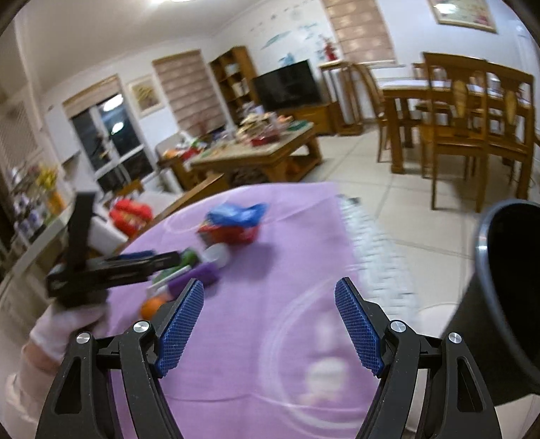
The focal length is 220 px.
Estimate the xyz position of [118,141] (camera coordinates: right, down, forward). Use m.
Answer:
(-2.430, -1.291, 2.772)

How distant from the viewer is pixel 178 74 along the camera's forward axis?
3.200 metres

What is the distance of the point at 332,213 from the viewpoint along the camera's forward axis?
0.966 ft

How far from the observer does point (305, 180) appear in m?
2.034

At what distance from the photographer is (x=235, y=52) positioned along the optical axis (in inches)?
123.06

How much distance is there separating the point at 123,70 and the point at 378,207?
416.1cm

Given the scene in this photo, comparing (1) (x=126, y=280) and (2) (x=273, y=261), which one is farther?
(2) (x=273, y=261)

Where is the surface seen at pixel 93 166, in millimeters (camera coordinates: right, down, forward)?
(-2721, -851, 2527)

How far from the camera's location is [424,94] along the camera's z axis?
1093mm

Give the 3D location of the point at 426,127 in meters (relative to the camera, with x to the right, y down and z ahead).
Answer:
(1.121, -0.667, 1.178)

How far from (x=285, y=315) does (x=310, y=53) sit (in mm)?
3806

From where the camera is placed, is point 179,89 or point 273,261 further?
point 179,89

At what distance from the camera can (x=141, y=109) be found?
2.902 m

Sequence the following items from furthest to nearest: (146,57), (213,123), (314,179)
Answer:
(213,123) > (146,57) > (314,179)

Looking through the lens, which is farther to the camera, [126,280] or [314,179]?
[314,179]

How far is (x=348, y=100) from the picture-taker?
2648 mm

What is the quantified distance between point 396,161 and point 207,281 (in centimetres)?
188.6

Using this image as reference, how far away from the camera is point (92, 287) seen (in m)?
0.145

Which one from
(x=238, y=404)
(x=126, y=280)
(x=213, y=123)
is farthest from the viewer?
(x=213, y=123)

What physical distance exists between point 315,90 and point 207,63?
2.434 m

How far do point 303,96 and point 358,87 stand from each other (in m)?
0.868

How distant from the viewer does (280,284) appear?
23.9cm

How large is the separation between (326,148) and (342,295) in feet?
9.070
